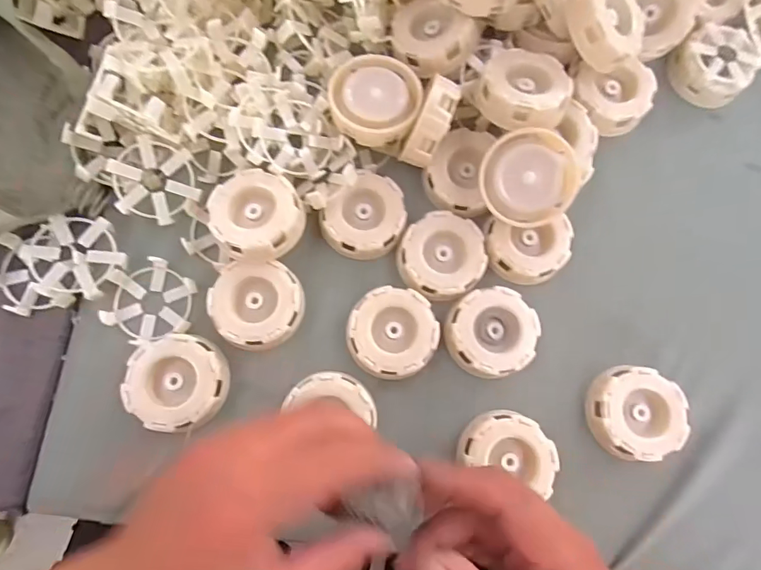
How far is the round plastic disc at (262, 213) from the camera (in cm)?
31.1
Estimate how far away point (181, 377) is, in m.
0.291
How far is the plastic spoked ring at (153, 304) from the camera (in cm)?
31.5
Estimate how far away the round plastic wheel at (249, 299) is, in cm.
31.6
